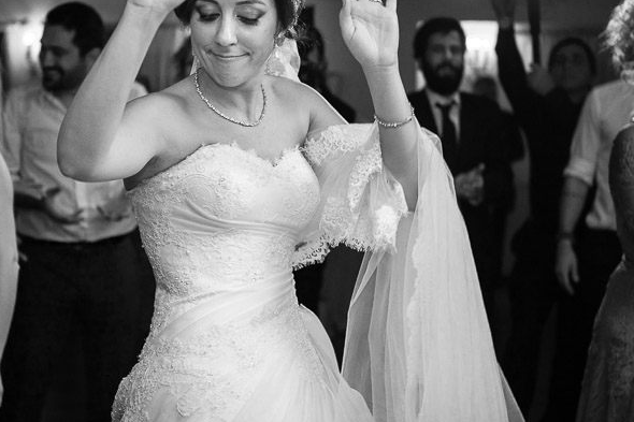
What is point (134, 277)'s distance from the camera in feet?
11.3

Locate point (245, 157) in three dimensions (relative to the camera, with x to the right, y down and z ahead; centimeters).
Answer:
(-14, -10, 205)

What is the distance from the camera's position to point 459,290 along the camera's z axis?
2226 mm

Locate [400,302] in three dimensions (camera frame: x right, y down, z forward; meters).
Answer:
(0.17, 0.19, 2.24)

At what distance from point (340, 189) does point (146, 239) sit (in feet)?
1.38

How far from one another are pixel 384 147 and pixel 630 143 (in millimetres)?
814

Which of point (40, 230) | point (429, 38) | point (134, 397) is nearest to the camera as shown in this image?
point (134, 397)

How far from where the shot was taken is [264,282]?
209cm

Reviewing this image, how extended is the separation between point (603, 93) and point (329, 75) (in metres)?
0.99

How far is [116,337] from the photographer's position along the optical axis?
11.0ft

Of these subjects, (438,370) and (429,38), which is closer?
(438,370)

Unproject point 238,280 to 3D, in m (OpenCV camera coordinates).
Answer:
(-0.15, 0.13, 2.06)

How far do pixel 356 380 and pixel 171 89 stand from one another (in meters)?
0.75

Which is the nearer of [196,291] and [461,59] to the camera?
[196,291]

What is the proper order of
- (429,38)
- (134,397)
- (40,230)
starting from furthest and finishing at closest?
(429,38)
(40,230)
(134,397)

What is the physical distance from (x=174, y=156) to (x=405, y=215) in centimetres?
52

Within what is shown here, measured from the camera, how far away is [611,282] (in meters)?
2.84

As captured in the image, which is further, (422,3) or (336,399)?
(422,3)

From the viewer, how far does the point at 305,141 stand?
227cm

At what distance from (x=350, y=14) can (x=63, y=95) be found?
184 centimetres

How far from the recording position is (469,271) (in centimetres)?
225

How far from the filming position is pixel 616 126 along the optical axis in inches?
151

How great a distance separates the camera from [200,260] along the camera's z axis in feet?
6.71
